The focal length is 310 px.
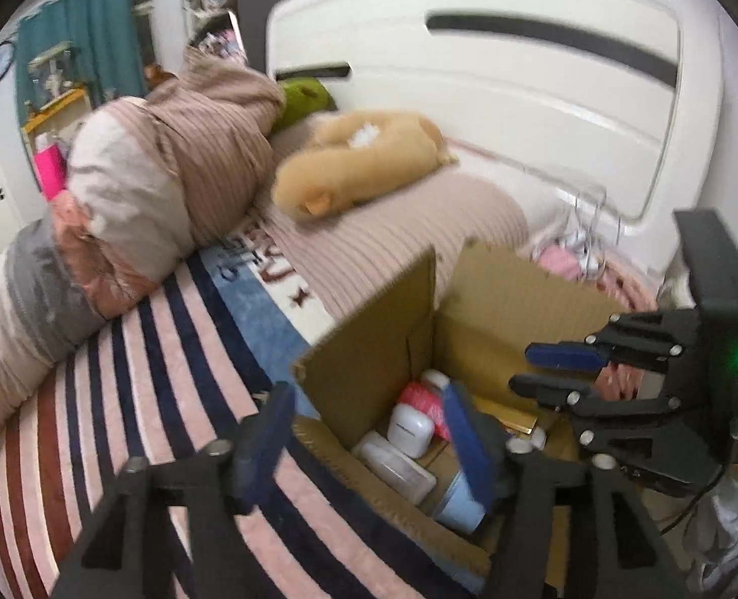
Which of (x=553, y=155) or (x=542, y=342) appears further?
(x=553, y=155)

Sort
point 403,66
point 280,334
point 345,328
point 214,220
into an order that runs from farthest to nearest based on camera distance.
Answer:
point 403,66 → point 214,220 → point 280,334 → point 345,328

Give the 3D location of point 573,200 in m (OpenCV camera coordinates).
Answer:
(0.364, -0.179, 0.442)

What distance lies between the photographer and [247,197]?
56.5 cm

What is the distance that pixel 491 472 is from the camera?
7.0 cm

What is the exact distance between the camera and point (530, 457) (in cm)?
7.0

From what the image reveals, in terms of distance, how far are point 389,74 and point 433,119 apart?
18.7cm

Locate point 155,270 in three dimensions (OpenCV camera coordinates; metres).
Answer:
(-0.385, -0.054, 0.458)

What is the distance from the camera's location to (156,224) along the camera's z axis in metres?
0.404

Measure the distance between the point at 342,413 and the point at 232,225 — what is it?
1.671 feet

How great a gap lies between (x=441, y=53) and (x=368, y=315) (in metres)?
0.646

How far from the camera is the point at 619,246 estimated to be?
41.0 centimetres

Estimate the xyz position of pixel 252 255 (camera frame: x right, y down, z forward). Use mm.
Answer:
(-212, -81, 532)

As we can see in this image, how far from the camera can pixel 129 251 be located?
1.281 feet

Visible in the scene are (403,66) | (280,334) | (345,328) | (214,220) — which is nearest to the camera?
(345,328)

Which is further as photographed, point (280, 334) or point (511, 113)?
point (511, 113)

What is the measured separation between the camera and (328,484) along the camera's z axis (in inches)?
10.22

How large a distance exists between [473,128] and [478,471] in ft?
2.145

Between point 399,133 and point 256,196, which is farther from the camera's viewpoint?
point 256,196

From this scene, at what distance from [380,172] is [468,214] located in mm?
149

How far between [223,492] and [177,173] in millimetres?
492

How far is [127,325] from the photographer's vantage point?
0.435 m

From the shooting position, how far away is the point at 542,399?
0.514 feet
